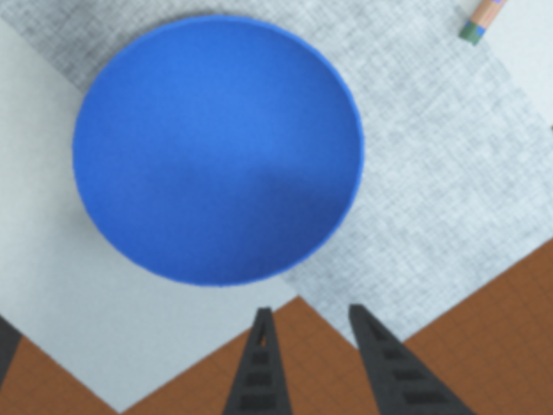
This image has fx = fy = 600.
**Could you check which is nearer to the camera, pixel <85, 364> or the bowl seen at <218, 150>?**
bowl seen at <218, 150>

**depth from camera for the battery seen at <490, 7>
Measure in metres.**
0.414

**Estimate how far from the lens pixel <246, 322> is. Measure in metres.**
0.526

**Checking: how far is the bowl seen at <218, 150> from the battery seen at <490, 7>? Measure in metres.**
0.209

